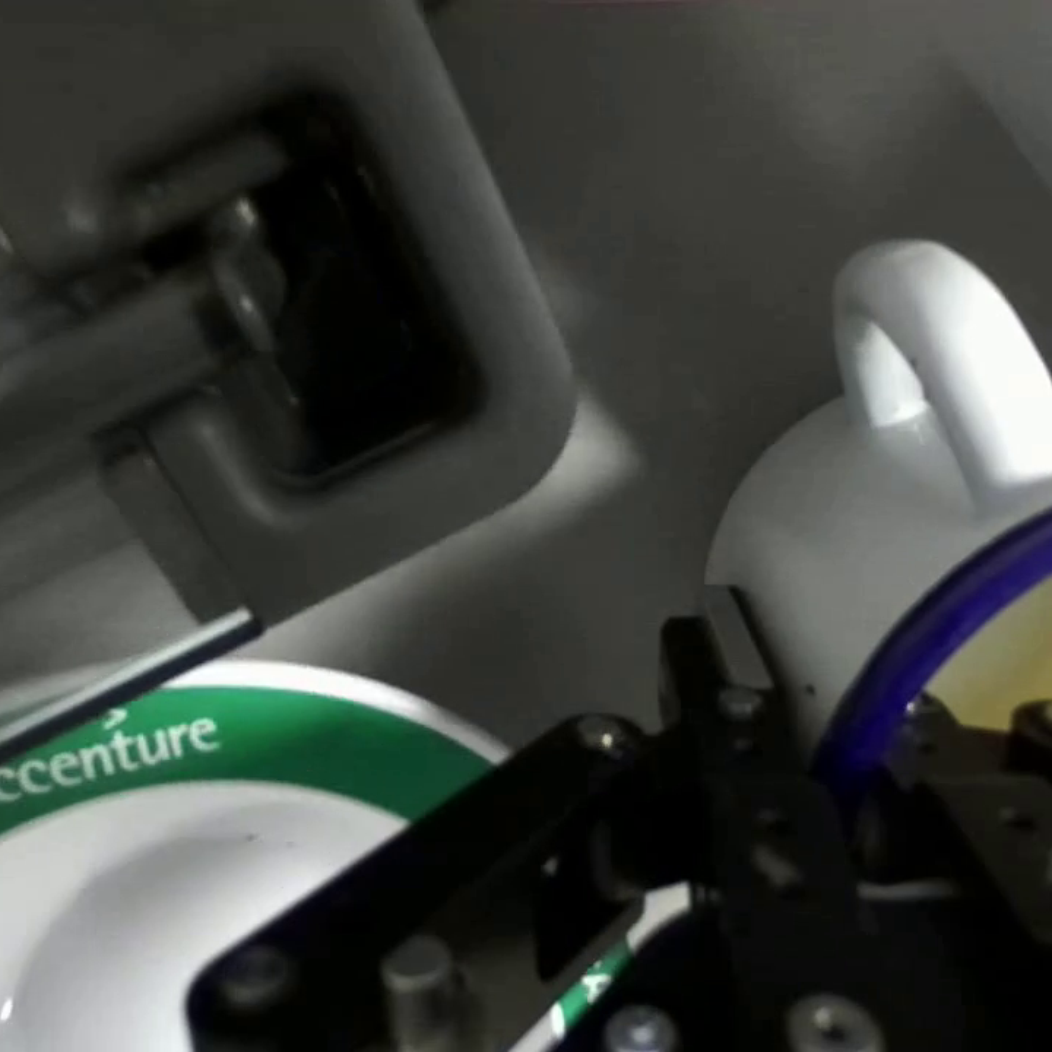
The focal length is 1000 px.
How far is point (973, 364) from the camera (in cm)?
12.0
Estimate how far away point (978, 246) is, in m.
0.196
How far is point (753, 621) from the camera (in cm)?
15.6
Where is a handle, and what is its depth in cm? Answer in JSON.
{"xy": [989, 374], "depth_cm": 11.9}
